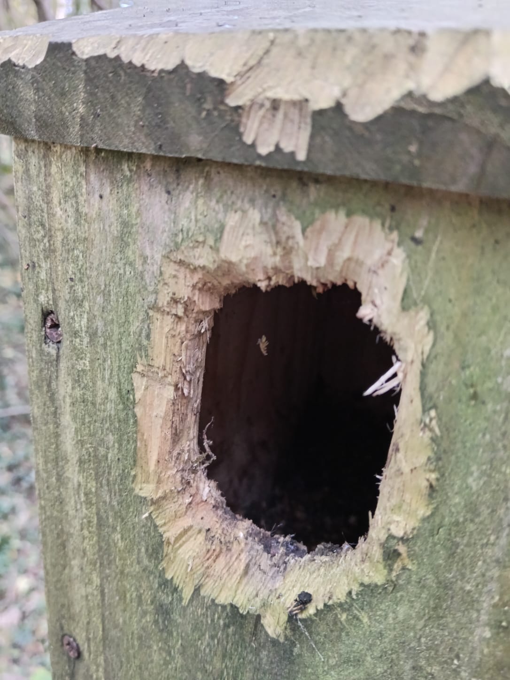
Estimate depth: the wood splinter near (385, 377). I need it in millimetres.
191 mm or so.
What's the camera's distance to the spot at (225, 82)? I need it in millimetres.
177 mm, roughly.
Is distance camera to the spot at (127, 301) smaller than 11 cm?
no
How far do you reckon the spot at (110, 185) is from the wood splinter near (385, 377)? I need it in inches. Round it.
Looks like 4 in.
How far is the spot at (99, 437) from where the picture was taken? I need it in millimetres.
Roughly 236 mm from the viewpoint.
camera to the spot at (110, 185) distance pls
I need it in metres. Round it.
The spot at (110, 185) sits about 0.21 m away.
